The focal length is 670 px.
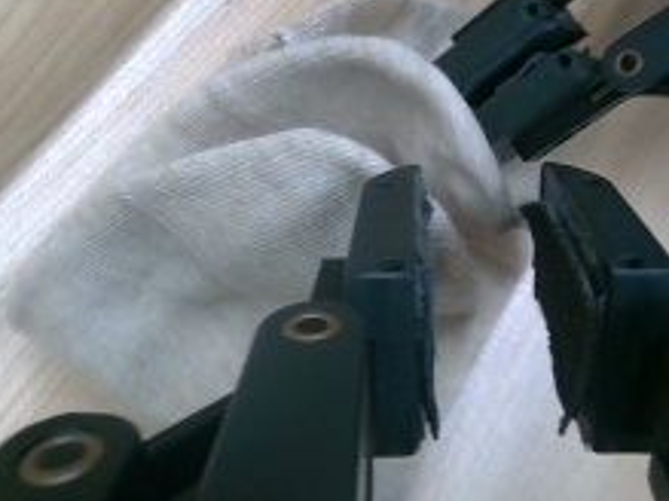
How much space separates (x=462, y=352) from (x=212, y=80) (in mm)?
83

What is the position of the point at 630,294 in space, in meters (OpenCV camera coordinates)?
(0.032, 0.005, 0.069)

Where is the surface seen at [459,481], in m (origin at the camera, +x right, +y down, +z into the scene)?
(0.029, 0.053, 0.150)

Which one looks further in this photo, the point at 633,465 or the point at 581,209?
the point at 633,465

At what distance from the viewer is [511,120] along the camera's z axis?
0.418 feet

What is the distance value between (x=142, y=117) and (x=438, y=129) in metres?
0.078

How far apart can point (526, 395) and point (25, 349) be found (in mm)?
108

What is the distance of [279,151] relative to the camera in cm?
10.2

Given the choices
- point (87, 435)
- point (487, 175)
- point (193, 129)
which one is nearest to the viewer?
point (87, 435)

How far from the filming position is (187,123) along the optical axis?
0.481 feet

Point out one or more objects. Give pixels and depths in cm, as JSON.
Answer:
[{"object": "beige cloth", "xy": [248, 200], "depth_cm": 10.6}]

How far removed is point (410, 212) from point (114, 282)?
0.071 metres

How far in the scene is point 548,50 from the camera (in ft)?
0.409

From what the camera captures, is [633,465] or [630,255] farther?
[633,465]

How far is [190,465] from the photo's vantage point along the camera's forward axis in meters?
0.069

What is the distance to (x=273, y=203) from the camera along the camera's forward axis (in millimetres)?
105

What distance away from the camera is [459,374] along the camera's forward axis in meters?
0.154

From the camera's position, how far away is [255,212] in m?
0.107
